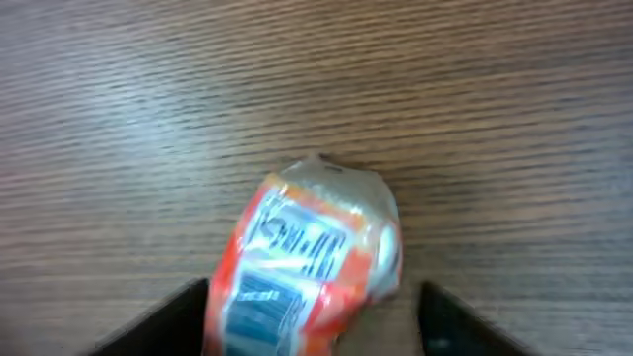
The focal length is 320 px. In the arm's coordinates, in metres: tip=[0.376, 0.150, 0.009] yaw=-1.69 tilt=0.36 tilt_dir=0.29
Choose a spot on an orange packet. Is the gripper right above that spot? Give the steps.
Orange packet: pixel (311, 253)
Where the gripper would land: (321, 270)
Gap right in the picture ≈ 0.005 m (measured parallel to the ground, though from here the point appears left of the landing spot)
Gap up in the picture ≈ 0.025 m
Picture right, in the arm's axes = (cos(yaw), sin(yaw)) = (cos(-1.69), sin(-1.69)) = (-0.119, -0.993)
Picture up, in the arm's axes = (-sin(yaw), cos(yaw)) = (0.993, -0.119)
Move = gap right · picture right + gap up · picture up = 0.005 · (-0.119, -0.993) + 0.025 · (0.993, -0.119) = (0.024, -0.008) m
New position = tip + move = (0.376, 0.150) + (0.024, -0.008) = (0.400, 0.142) m
Length of the move = √(0.024² + (-0.008)²) = 0.025 m
Lined up (within 0.02 m)? 0.025 ≥ 0.02, so no
